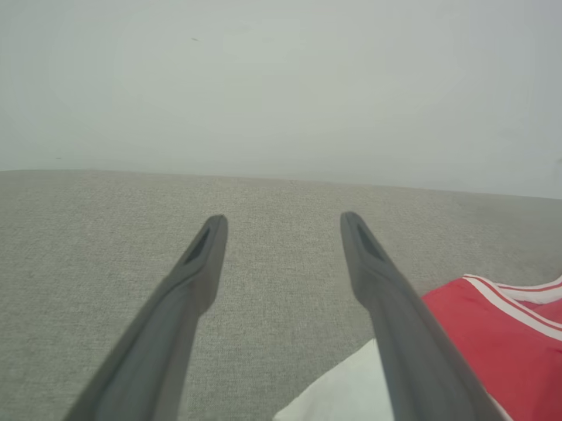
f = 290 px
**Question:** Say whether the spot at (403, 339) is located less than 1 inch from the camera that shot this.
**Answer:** no

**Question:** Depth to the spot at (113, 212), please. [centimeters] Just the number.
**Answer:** 31.7

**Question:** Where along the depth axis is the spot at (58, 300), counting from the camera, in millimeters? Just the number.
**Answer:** 220

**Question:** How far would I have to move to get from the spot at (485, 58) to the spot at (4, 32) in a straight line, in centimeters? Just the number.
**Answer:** 81.7

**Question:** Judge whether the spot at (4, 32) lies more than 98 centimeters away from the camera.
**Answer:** no

